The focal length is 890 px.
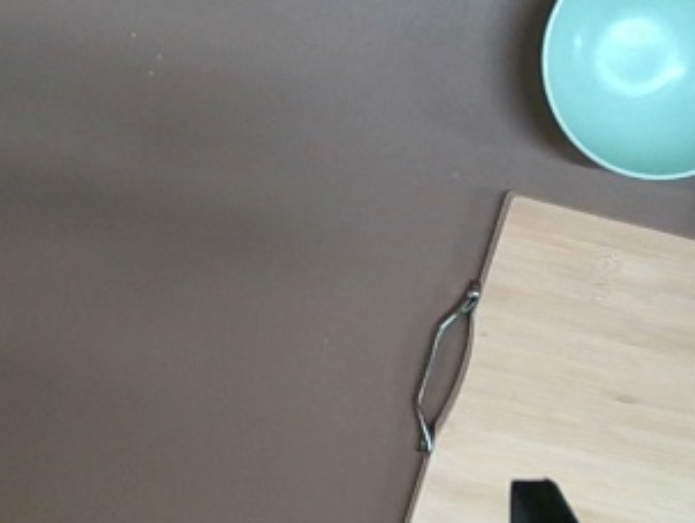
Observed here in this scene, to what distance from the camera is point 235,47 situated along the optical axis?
0.51 meters

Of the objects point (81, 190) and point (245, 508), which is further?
point (245, 508)

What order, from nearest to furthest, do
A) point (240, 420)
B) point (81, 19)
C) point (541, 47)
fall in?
point (541, 47), point (81, 19), point (240, 420)

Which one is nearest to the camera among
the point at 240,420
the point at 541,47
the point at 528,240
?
the point at 541,47

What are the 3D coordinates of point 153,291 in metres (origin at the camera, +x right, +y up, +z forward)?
(-0.121, -0.018, 0.553)

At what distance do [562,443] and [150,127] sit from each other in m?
0.32

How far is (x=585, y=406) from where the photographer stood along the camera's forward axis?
1.868 feet

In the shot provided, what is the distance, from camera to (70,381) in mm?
569

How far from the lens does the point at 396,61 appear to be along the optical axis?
0.52 m

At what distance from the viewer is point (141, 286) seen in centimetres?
55.2

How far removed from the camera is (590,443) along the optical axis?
0.58 meters

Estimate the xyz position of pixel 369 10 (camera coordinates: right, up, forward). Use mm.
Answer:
(13, 147, 510)

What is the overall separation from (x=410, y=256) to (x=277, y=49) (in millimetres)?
149

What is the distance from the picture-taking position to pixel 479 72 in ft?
1.71

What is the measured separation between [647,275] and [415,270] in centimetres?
14.0

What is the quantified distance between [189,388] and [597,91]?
0.31 metres

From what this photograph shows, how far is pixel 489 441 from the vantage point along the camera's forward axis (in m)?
0.57

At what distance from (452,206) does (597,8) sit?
5.58 inches

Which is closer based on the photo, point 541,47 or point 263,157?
point 541,47

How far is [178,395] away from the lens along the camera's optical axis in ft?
1.88

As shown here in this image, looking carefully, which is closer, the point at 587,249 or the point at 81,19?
the point at 81,19

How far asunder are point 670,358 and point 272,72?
29.9 cm

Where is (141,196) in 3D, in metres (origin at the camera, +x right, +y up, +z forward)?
(-0.126, 0.040, 0.537)
